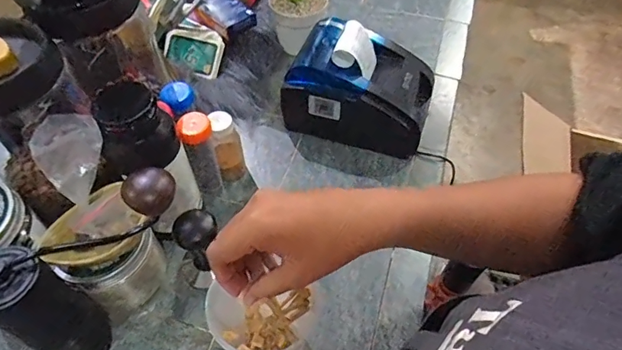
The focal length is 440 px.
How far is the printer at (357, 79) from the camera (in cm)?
56.6
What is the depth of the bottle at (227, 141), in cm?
52.6
